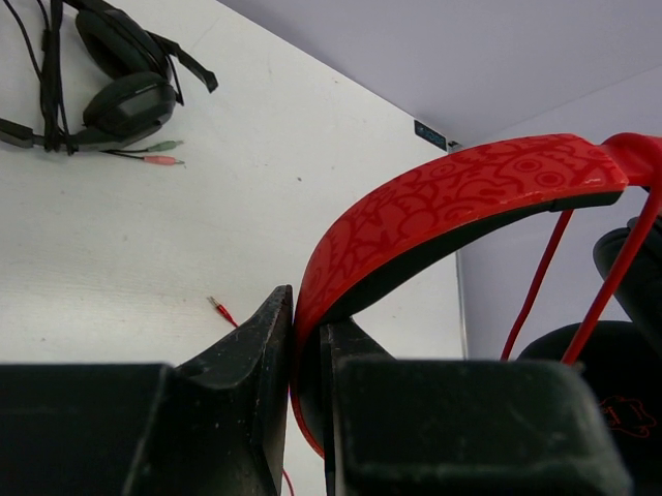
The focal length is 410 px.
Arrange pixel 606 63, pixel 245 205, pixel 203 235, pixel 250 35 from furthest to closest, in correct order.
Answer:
pixel 606 63
pixel 250 35
pixel 245 205
pixel 203 235

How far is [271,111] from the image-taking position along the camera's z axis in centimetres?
57.2

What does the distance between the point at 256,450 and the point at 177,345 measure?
0.396m

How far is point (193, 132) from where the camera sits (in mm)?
488

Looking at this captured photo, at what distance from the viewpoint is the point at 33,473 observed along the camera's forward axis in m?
0.032

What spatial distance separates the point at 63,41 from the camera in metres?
0.407

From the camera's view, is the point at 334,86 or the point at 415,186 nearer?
the point at 415,186

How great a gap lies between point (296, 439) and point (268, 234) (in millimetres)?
262

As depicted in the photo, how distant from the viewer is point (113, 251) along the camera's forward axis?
407 mm

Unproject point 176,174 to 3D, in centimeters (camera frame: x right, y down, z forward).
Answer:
(-16.9, -8.9, 46.5)

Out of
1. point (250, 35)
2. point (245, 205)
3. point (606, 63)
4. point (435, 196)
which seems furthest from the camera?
point (606, 63)

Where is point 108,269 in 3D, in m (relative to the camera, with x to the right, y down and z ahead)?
(-0.214, 0.017, 0.401)

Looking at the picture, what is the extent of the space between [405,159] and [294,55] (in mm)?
276

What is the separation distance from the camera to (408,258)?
3.81 inches

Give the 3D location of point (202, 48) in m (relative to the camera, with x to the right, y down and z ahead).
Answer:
(-0.155, -0.262, 0.517)

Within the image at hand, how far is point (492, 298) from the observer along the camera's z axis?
31.87 inches

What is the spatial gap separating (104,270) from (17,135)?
0.453 feet

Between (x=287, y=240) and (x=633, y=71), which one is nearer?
(x=287, y=240)

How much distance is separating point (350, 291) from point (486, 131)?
0.887m

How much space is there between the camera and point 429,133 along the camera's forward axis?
0.835 metres

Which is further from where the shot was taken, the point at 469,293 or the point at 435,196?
the point at 469,293

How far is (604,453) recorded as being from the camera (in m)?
0.032

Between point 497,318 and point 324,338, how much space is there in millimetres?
787
